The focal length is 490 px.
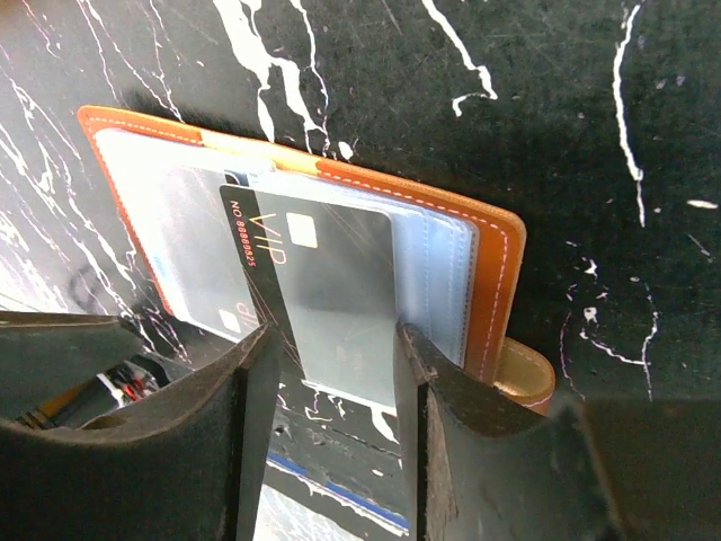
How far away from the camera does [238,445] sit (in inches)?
3.84

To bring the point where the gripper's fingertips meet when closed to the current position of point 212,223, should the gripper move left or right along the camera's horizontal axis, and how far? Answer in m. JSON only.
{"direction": "left", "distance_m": 0.042}

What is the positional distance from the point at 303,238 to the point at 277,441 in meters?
0.199

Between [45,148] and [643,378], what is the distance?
262 millimetres

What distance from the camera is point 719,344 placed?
102mm

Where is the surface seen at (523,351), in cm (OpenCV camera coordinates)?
(4.4, 2.2, 13.3)

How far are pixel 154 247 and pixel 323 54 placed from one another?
0.122 meters

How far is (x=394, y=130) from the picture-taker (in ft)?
0.380

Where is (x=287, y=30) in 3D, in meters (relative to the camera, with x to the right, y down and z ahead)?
(-0.017, -0.057, 0.116)

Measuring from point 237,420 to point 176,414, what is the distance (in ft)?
0.069

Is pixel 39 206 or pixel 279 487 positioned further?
pixel 279 487

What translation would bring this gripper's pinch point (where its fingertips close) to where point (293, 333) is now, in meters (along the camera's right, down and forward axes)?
(-0.017, 0.004, 0.030)

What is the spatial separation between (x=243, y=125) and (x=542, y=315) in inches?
3.90

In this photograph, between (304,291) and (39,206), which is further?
(39,206)

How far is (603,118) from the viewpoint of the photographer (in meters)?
0.089

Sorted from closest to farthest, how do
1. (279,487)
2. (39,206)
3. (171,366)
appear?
(39,206)
(171,366)
(279,487)

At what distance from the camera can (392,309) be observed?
142mm

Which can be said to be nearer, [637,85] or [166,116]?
[637,85]

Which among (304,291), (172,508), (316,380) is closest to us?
(172,508)

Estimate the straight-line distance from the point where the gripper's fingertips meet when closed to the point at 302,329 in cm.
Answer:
2.9

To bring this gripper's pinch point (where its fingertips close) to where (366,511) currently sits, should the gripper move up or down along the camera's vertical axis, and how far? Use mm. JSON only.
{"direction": "down", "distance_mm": 120}

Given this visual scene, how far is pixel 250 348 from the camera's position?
0.386ft

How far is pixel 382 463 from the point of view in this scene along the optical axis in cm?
23.7

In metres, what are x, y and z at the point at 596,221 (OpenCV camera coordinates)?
(0.049, -0.010, 0.101)

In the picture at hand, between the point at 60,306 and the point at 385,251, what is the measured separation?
1.231ft

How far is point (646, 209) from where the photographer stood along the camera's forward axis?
0.310 ft

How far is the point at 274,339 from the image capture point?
14.0cm
